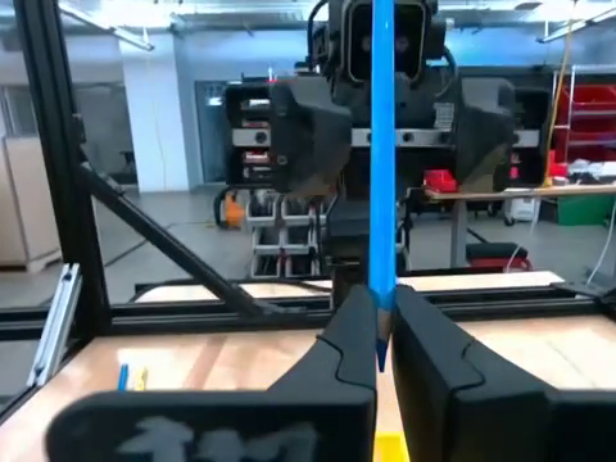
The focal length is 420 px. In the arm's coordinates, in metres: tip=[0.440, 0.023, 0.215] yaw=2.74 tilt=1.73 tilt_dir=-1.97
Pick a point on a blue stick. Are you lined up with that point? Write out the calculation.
Blue stick: at (383, 104)
Going straight down, the gripper lands at: (380, 303)
Offset right in the image ~ 0.003 m
Offset up in the image ~ 0.014 m
Image right, in the arm's axes = (cos(yaw), sin(yaw)) = (cos(2.74), sin(2.74)) = (-0.920, 0.391)
Image up, in the arm's axes = (-sin(yaw), cos(yaw)) = (-0.391, -0.920)
Move = offset right * image right + offset up * image up = 0.003 * (-0.920, 0.391) + 0.014 * (-0.391, -0.920) = (-0.008, -0.012) m
New position = tip + move = (0.440, 0.023) + (-0.008, -0.012) = (0.432, 0.011) m
Length of the move = sqrt((-0.008)**2 + (-0.012)**2) = 0.014 m
Lined up (within 0.02 m)? 0.014 < 0.02, so yes
